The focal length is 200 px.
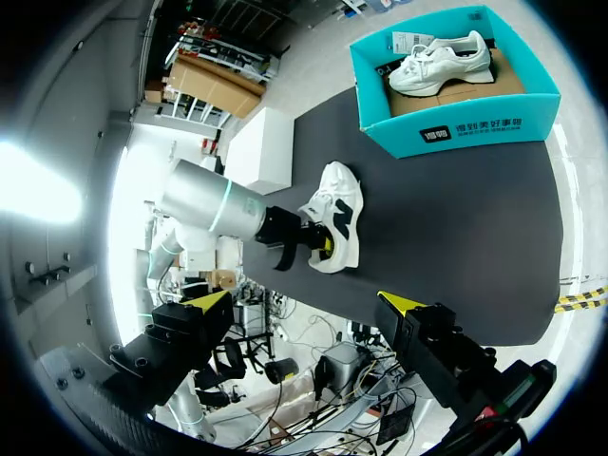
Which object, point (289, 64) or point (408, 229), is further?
point (289, 64)

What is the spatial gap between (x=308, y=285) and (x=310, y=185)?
1.064 feet

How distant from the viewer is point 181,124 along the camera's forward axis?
3918 millimetres

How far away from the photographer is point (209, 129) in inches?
172.92

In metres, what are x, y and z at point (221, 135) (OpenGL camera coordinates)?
(-2.143, 2.265, -4.464)

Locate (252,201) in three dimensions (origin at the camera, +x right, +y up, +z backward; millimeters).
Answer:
(-91, 38, -331)

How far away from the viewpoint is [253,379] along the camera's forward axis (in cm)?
236.7

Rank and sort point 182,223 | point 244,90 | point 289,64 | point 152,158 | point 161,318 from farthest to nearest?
point 152,158
point 244,90
point 289,64
point 182,223
point 161,318

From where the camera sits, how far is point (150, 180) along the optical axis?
3517 mm

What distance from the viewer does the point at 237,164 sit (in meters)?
0.81

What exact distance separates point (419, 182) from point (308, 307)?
5.146 feet

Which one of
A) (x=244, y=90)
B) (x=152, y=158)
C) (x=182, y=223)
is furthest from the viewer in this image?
(x=152, y=158)

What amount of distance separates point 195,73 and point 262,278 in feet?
11.03

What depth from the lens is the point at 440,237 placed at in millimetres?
343

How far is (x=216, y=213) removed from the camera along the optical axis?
0.30 m

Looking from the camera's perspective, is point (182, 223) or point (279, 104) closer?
point (182, 223)

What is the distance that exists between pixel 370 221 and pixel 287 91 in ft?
8.66

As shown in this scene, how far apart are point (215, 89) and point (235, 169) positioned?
3.00 metres

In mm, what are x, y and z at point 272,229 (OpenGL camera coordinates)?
(-62, -10, -365)

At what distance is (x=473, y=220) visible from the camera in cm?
29.0

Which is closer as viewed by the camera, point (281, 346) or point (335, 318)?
point (335, 318)

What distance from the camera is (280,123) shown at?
2.310 ft

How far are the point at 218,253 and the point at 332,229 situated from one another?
3.79m
